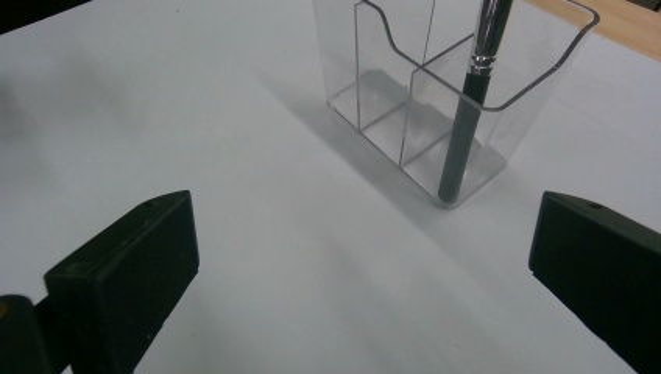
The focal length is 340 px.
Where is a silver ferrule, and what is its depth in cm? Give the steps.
Position in the image: (482, 44)
Edge pixels: (475, 32), (501, 39)
Size in the image = √((501 − 475)² + (39 − 32)²) = 27 px
Actual size ≈ 1.2 cm
Distance from the camera = focal length × actual size ÷ size in the image = 340 × 1.2 ÷ 27 = 15.1 cm
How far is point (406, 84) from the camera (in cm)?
16.4
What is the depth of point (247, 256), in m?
0.20
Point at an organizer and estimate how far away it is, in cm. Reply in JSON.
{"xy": [404, 89], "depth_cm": 16.8}
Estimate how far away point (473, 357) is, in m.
0.16
